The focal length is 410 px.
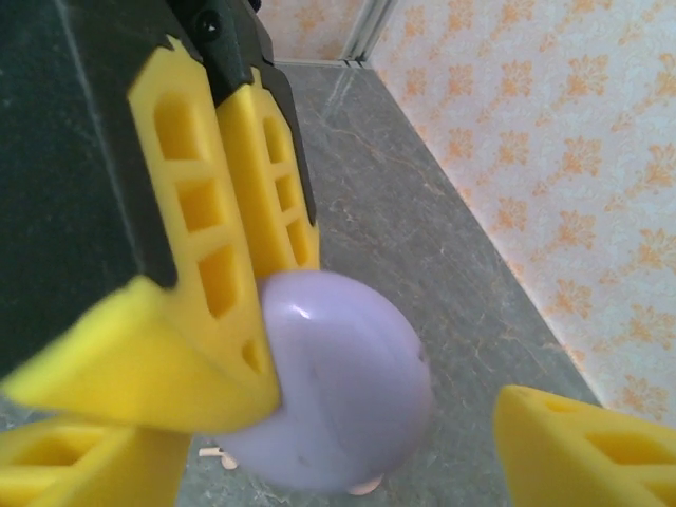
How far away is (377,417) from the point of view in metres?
0.075

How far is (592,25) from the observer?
48.3cm

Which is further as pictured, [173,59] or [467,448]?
[467,448]

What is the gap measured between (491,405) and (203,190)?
0.472 m

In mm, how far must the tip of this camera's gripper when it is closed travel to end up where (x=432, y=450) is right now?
359

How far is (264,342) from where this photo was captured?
71mm

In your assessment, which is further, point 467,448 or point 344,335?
point 467,448

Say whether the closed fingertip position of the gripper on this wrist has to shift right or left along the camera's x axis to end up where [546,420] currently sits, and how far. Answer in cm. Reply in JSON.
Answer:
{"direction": "right", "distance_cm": 3.6}

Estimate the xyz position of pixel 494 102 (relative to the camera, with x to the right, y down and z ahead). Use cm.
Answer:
(22.3, -21.5, 60.0)

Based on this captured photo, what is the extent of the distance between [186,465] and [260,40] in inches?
12.75

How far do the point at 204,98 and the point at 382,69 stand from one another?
0.771 meters

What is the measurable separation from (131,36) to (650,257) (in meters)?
0.575

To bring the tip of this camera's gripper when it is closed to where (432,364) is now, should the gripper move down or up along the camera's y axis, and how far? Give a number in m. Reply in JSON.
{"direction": "down", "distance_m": 0.092}

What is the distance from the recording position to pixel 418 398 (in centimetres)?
7.7

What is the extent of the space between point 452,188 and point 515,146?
11.0cm

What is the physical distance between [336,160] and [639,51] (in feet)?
1.215

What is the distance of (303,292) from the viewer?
7.5cm

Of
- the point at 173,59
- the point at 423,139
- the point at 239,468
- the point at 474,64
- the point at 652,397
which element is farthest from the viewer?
the point at 423,139

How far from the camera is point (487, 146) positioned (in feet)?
2.038

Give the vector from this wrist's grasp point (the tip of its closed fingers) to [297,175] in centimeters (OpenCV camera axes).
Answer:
(-1.1, -5.3, 0.7)

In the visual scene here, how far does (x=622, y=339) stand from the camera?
1.700 feet

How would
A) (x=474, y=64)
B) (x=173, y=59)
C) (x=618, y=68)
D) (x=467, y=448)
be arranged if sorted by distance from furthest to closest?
(x=474, y=64)
(x=618, y=68)
(x=467, y=448)
(x=173, y=59)

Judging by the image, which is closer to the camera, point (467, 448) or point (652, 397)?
point (467, 448)

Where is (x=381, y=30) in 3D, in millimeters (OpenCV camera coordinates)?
(72, -401, 749)

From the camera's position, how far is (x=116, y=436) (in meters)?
0.068

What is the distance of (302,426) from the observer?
76mm

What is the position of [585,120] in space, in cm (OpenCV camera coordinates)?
(30.1, -16.0, 50.7)
